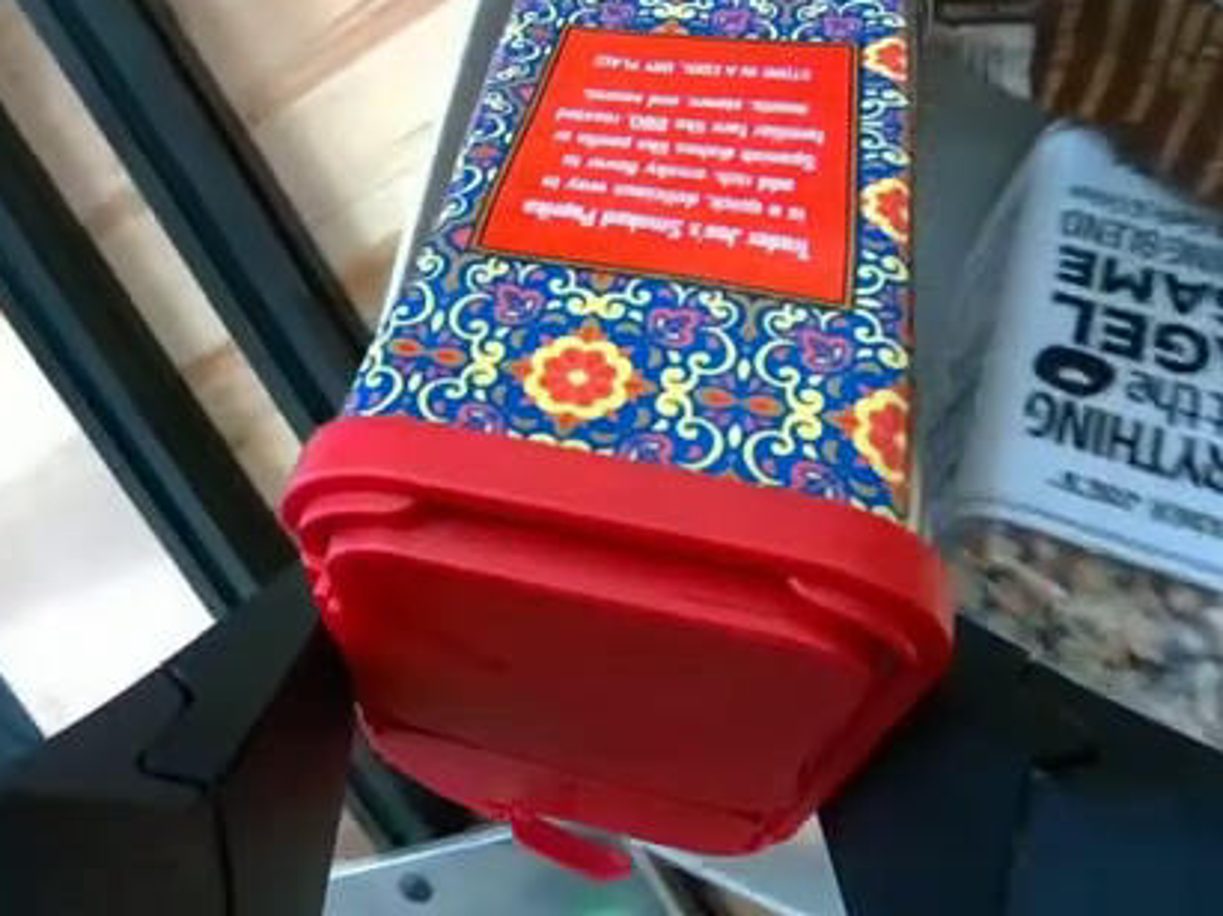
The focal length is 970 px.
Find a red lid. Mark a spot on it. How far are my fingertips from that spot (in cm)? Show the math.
Where the fingertips would meet: at (562, 581), depth: about 11.0 cm
Red lid: at (647, 637), depth: about 6.6 cm
Ahead = object depth - fingertip depth = 6.6 - 11.0 = -4.4 cm
Right of the fingertips: about 0.2 cm
Down from the fingertips: about -0.4 cm
Distance = sqrt(ahead^2 + right^2 + down^2) = sqrt((-4.4)^2 + 0.2^2 + (-0.4)^2) = 4.4 cm
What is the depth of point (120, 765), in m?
0.060
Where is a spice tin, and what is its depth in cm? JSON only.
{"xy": [605, 518], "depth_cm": 6.3}
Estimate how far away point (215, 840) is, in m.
0.063
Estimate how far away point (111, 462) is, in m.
0.244
